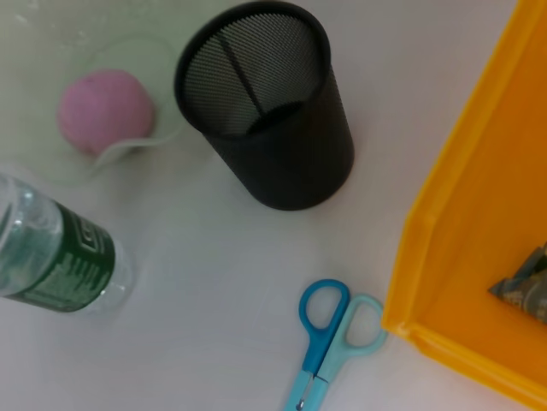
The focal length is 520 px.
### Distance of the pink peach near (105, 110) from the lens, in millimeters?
It's roughly 352 mm from the lens.

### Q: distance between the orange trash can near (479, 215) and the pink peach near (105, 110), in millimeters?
It comes to 248 mm.

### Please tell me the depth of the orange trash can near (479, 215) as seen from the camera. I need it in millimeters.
Approximately 299 mm.

